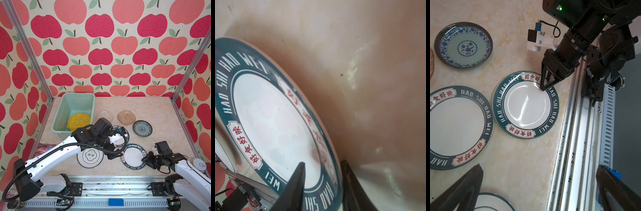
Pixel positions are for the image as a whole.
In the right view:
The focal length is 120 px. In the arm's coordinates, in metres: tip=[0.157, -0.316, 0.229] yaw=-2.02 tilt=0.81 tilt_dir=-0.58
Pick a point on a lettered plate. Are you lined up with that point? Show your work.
Lettered plate: at (453, 126)
Going straight down, the gripper lands at: (525, 155)
Error right in the picture: about -0.178 m
Error up in the picture: about 0.064 m
Picture right, in the arm's axes = (cos(yaw), sin(yaw)) = (cos(-2.02), sin(-2.02)) = (-0.434, -0.901)
Picture up, in the arm's axes = (-sin(yaw), cos(yaw)) = (0.901, -0.434)
Move = error right * picture right + error up * picture up = -0.178 * (-0.434, -0.901) + 0.064 * (0.901, -0.434) = (0.135, 0.133) m
Goal = tip + move = (0.157, -0.316) + (0.135, 0.133) = (0.292, -0.183) m
Distance to move = sqrt(0.135^2 + 0.133^2) = 0.190 m
Lined up (within 0.02 m)? 0.190 >= 0.02, so no
